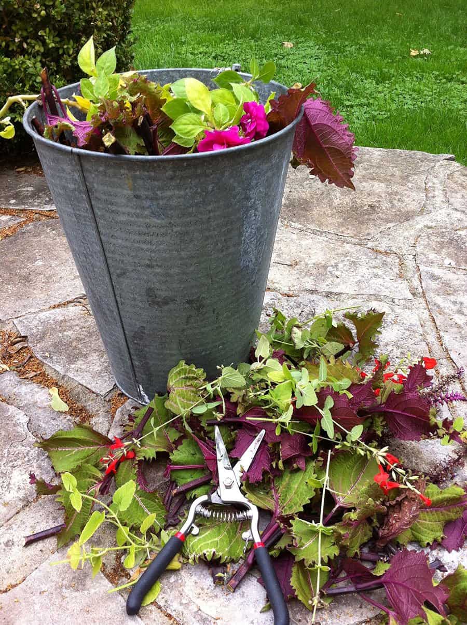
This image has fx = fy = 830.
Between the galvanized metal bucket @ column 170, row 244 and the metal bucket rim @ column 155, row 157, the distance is 0.115 m.
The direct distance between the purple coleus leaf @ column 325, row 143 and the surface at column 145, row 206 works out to 0.249 m.
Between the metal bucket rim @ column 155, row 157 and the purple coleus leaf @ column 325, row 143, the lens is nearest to the metal bucket rim.
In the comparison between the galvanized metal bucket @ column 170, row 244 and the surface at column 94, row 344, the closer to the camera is the galvanized metal bucket @ column 170, row 244.
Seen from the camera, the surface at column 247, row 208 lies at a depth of 0.972 m.
